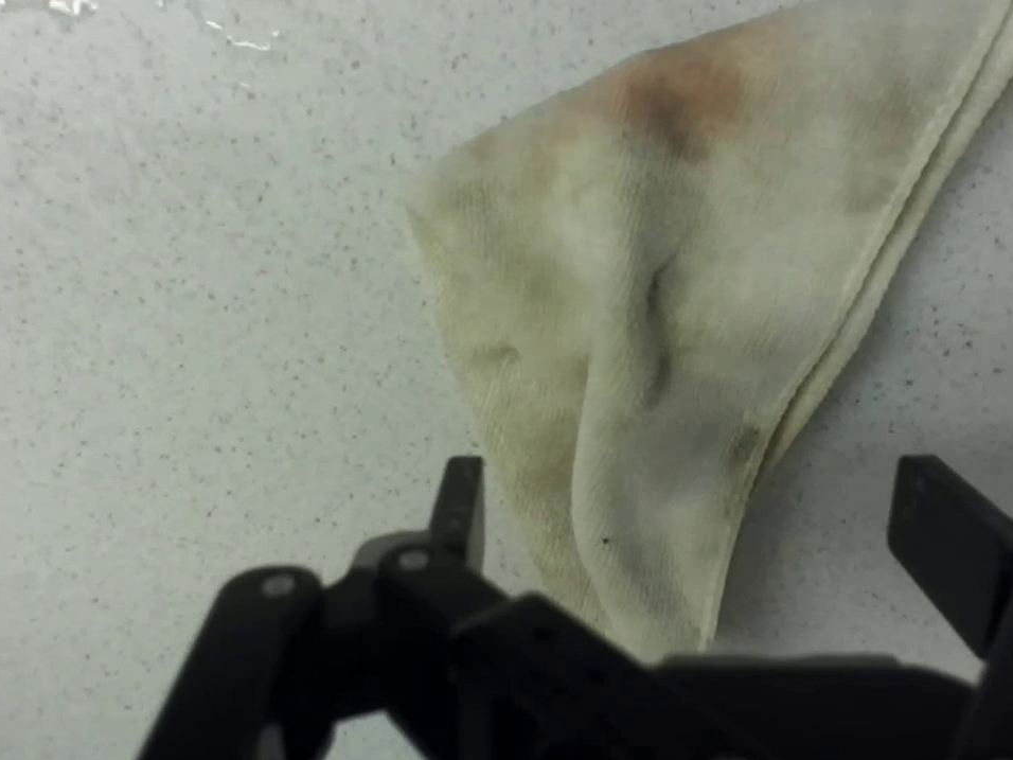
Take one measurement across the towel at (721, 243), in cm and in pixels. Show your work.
Physical size ≈ 13.3 cm
Opposite edges: (513, 119), (865, 329)
Apparent size = √((865 − 513)² + (329 − 119)²) = 410 px
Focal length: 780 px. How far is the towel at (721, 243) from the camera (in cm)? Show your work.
Depth = focal length × physical size ÷ apparent size = 780 × 13.3 ÷ 410 = 25.3 cm
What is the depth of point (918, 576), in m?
0.150
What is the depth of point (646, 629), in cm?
30.6
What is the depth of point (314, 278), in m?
0.276
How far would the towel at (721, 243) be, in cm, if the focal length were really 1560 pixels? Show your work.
Depth = focal length × physical size ÷ apparent size = 1560 × 13.3 ÷ 410 = 50.6 cm
